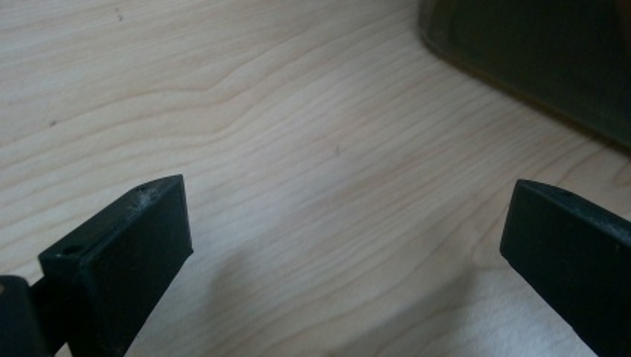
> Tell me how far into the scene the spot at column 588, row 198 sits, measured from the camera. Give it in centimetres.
11.9 centimetres
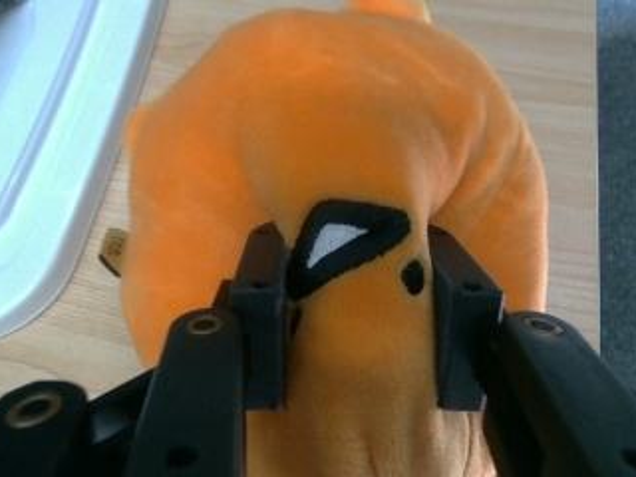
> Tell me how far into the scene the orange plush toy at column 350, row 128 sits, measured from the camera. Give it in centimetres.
8.9 centimetres
